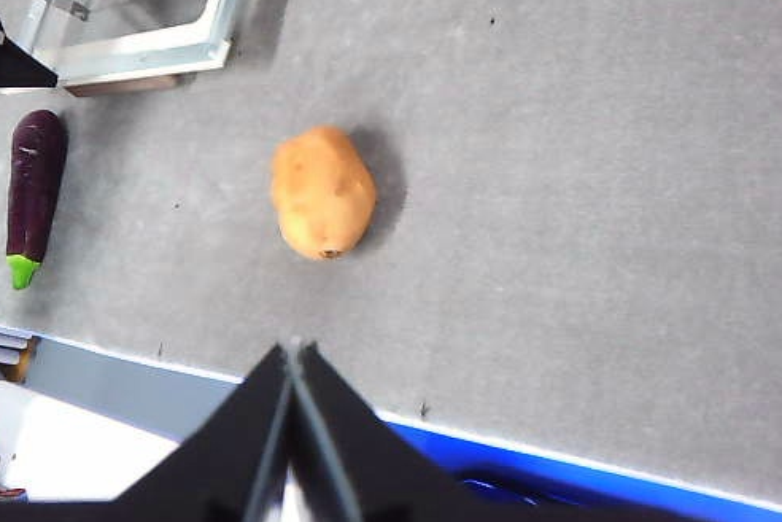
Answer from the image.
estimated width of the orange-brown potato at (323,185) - 62 mm
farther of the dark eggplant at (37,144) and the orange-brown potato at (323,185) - the dark eggplant
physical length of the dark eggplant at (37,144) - 160 mm
